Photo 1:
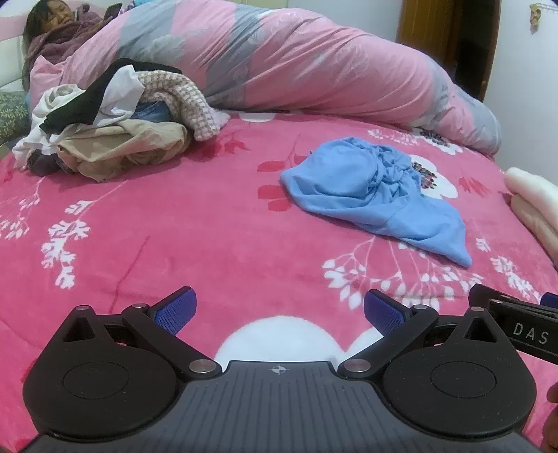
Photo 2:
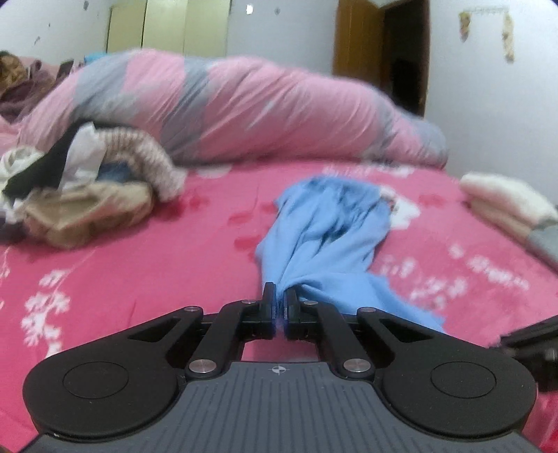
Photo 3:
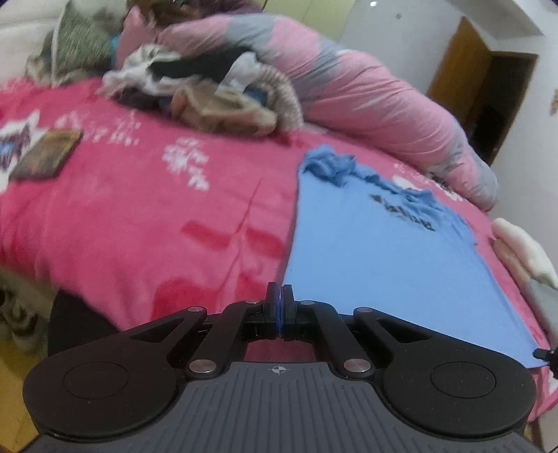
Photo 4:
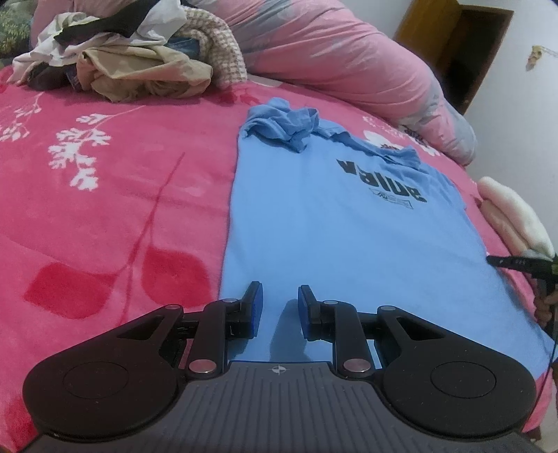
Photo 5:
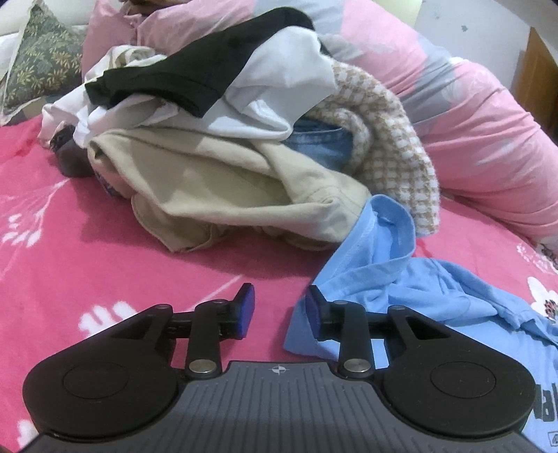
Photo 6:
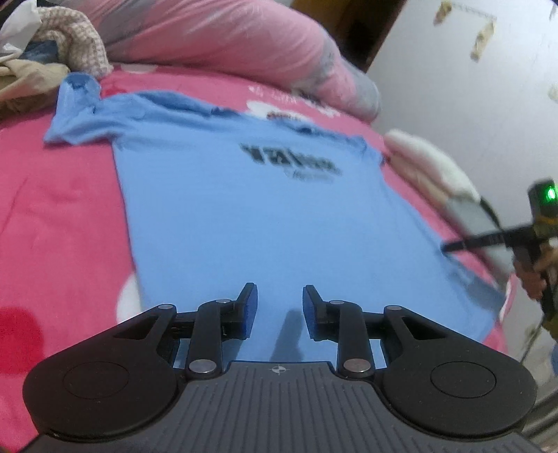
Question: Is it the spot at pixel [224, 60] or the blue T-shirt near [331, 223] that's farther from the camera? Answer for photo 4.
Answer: The spot at pixel [224, 60].

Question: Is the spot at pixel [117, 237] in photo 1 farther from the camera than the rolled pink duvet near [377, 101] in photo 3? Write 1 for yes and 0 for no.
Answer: 0

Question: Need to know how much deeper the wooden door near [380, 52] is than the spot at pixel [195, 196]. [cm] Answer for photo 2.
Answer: 152.9 cm.

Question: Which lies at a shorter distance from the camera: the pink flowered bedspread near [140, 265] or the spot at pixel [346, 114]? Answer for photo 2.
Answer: The pink flowered bedspread near [140, 265].

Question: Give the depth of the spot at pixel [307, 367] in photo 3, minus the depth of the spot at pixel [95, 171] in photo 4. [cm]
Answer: -11.8 cm.

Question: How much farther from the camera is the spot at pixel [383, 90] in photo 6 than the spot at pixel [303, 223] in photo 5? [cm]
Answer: 151.2 cm.

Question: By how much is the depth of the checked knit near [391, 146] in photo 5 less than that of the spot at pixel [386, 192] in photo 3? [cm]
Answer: 36.1 cm.

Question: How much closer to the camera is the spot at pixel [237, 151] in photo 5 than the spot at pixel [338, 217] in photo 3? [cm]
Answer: 22.3 cm.

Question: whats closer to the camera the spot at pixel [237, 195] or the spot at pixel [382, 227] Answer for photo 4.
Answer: The spot at pixel [237, 195].

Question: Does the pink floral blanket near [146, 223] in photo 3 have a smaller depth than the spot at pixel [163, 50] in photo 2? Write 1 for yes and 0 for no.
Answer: 1

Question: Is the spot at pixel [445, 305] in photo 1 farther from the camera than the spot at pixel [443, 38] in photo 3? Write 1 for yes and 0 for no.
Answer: 0

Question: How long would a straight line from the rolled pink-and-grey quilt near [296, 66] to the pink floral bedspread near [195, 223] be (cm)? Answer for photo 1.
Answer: 48.1 cm.

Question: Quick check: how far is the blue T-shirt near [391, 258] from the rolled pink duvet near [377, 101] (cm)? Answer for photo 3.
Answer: 59.6 cm.

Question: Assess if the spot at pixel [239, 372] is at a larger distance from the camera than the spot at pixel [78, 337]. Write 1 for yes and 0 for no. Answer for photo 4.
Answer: 0

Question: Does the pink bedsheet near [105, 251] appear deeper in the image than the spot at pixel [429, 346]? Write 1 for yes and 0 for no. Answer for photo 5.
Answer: 1

